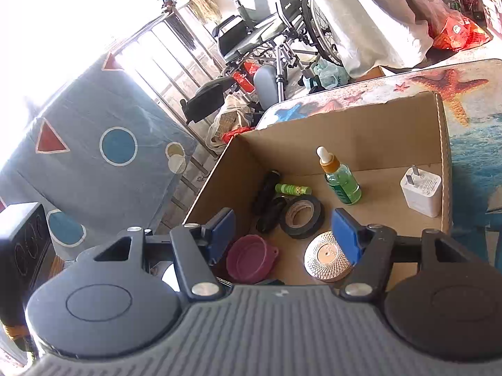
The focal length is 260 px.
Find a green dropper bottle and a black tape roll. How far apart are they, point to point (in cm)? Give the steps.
Green dropper bottle: at (339, 176), depth ≈ 31.8 cm
Black tape roll: at (306, 201), depth ≈ 38.3 cm
Difference in the image plane ≈ 5.6 cm
Depth difference = 38.3 - 31.8 = 6.5 cm
Total distance = sqrt(difference in the image plane^2 + depth difference^2) = sqrt(5.6^2 + 6.5^2) = 8.6 cm
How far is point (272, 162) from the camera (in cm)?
44.1
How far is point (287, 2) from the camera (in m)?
1.279
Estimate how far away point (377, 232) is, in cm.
8.7
